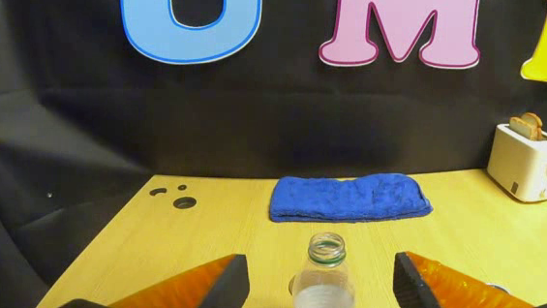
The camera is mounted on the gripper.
Is point (110, 255) further away from the camera than point (311, 188)? (Y/N)
Answer:
N
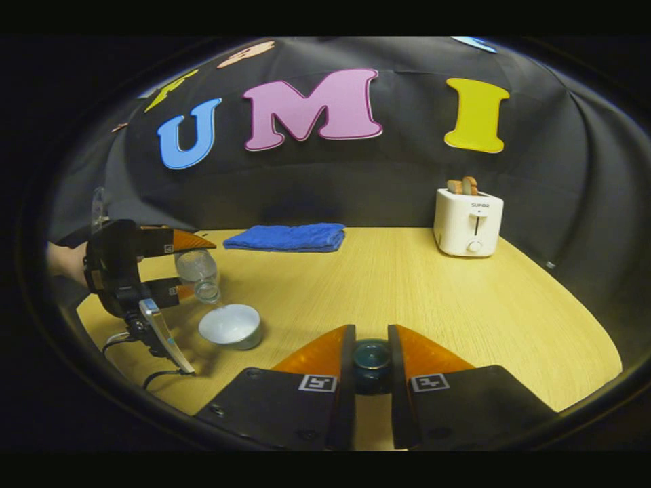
Is point (494, 247) further away from the camera than point (501, 224)? (Y/N)
Answer:
N
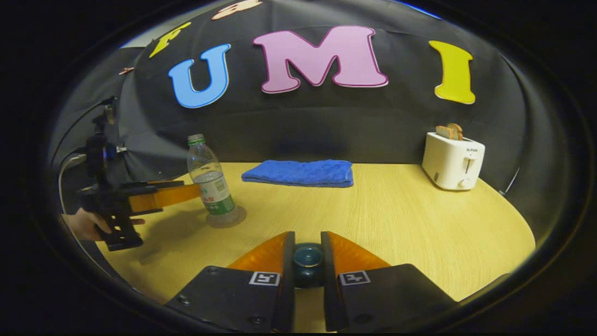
Is point (428, 186) further away from the camera than point (174, 88)? (Y/N)
Answer:
N
